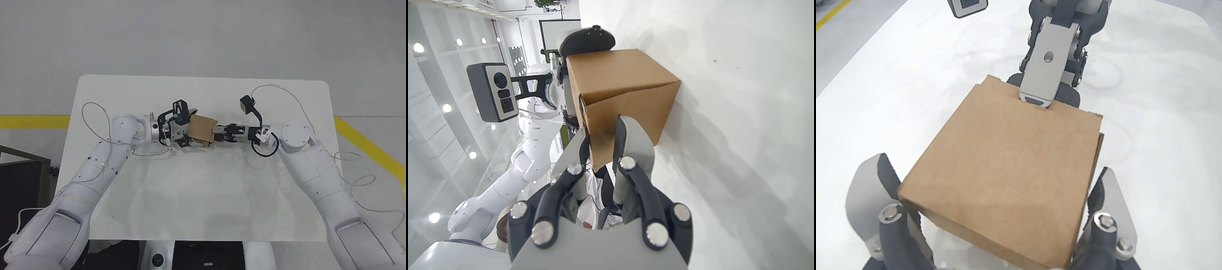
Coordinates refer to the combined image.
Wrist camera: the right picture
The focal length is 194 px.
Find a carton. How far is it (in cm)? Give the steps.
Position in the image: (1006, 169)
Edges: (929, 144), (1086, 200)
Span in pixels = sqrt((1086 - 929)**2 + (200 - 144)**2) = 167 px
Real span ~ 8.4 cm
Distance from the camera = focal length * real span / span in pixels = 194 * 8.4 / 167 = 9.8 cm
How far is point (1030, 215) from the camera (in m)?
0.09
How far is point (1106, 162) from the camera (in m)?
0.19
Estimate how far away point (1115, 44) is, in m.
0.29
